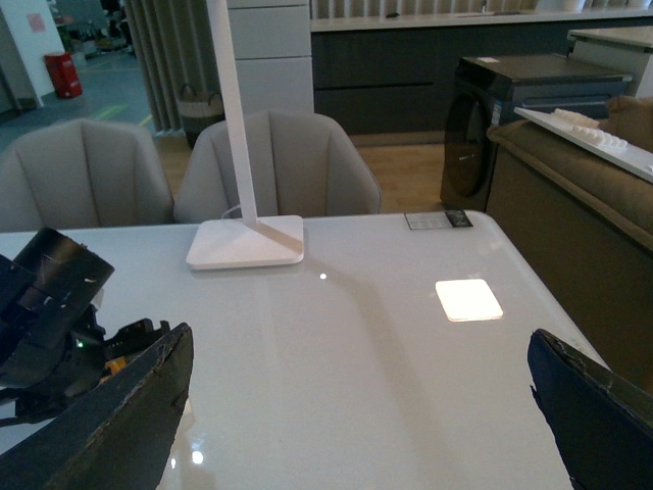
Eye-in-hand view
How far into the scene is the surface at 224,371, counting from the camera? 556mm
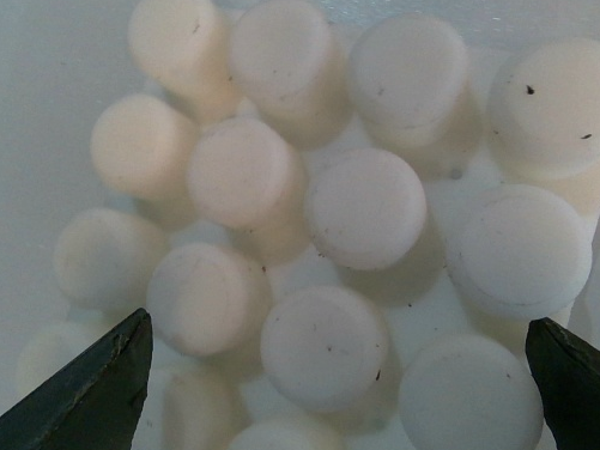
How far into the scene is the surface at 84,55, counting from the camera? 161mm
